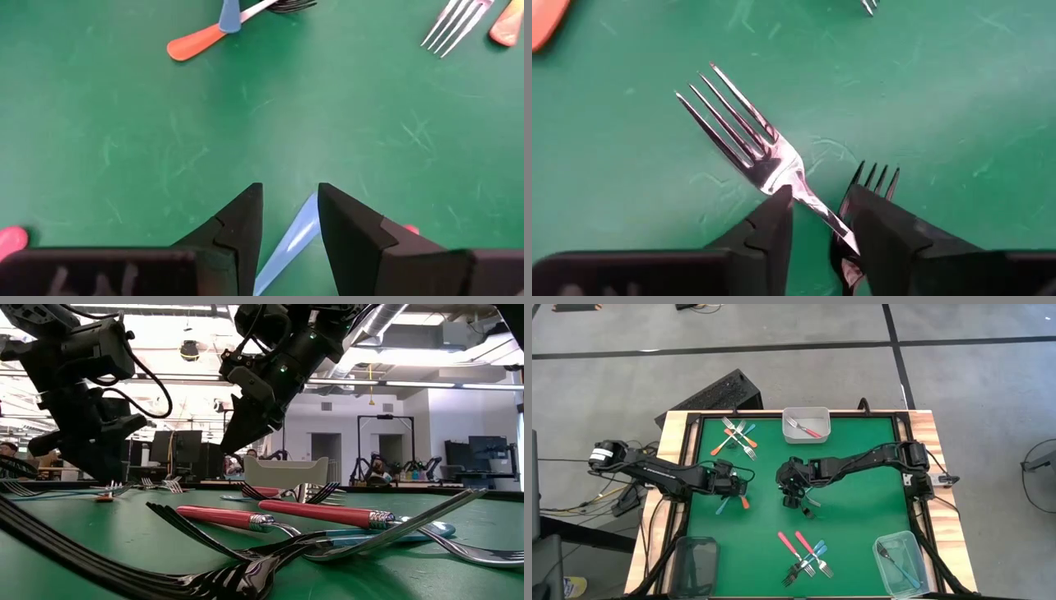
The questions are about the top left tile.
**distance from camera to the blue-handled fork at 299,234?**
0.168 metres

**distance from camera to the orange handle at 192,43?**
0.213 metres

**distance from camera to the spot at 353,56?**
0.215 metres

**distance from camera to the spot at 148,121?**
0.193 metres

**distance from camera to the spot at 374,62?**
0.214 metres

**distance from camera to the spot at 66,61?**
0.209 metres

